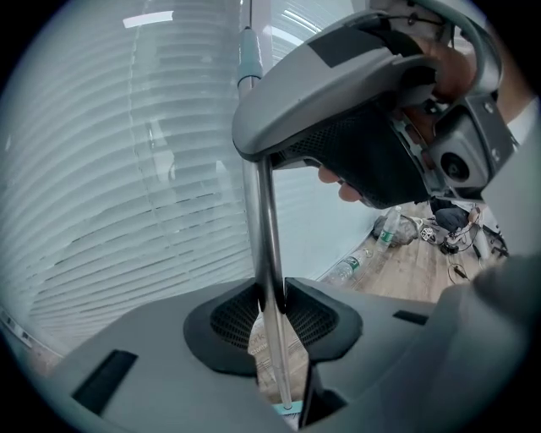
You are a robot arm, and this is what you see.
depth reading for the bottle at (x=348, y=269):
57.2 centimetres
the thin metal pole at (x=270, y=254) camera depth:
9.6 centimetres
straight-line distance the bottle at (x=348, y=269) to the thin metal pole at (x=270, y=254):
66.8 centimetres
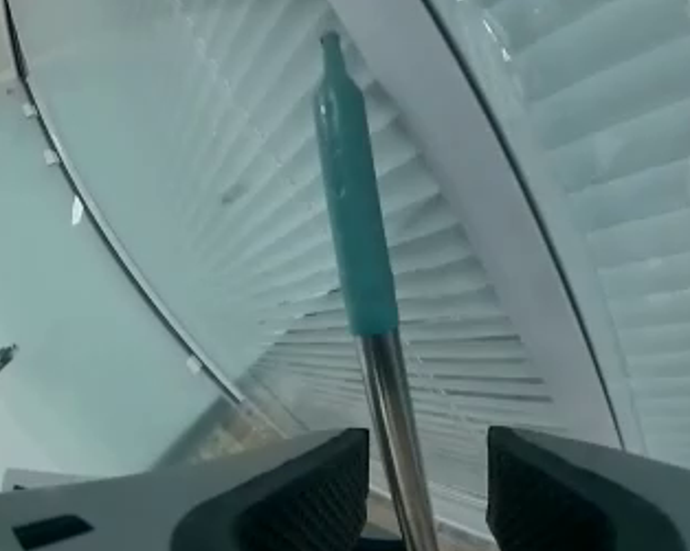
depth reading for the spot at (x=554, y=126):
10.1 centimetres
the spot at (x=502, y=47) camera depth:
9.7 centimetres
straight-line distance the spot at (x=502, y=47) to the spot at (x=139, y=301):
214.0 centimetres
